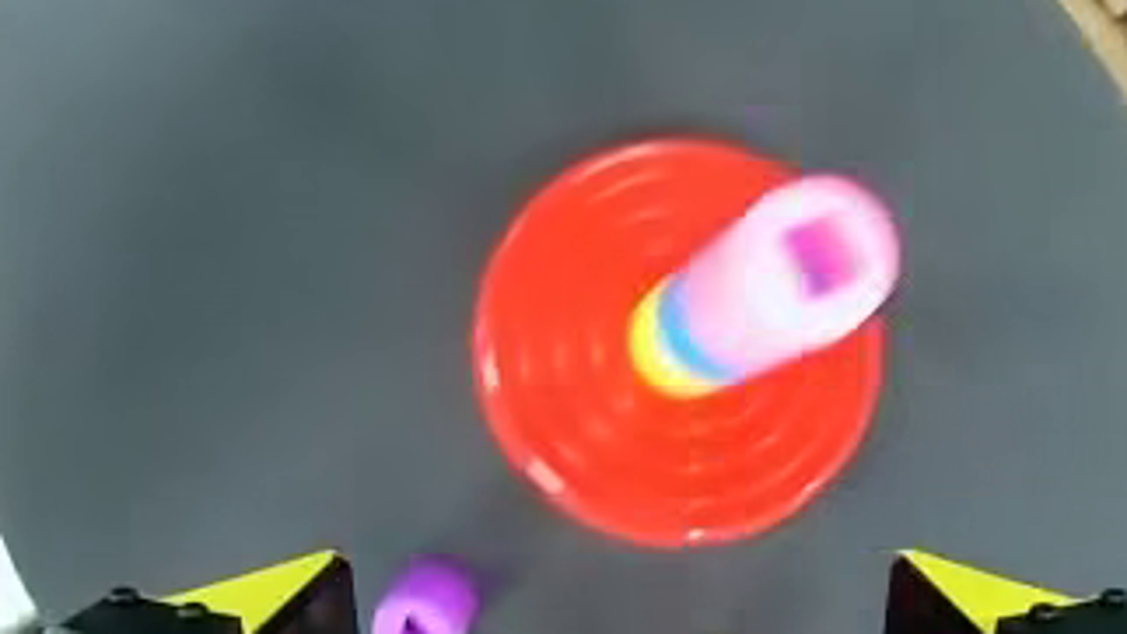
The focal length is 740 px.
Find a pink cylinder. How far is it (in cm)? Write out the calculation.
Pixel: (803, 267)
Opposite edges: (735, 225), (834, 338)
Apparent size = sqrt((834 - 735)^2 + (338 - 225)^2) = 150 px
Physical size ≈ 3.3 cm
Distance = focal length * physical size / apparent size = 740 * 3.3 / 150 = 16.3 cm
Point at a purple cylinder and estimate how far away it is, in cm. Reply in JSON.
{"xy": [421, 625], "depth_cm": 24.4}
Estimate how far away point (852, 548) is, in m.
0.311
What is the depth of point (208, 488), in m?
0.279
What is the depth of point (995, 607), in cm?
7.9
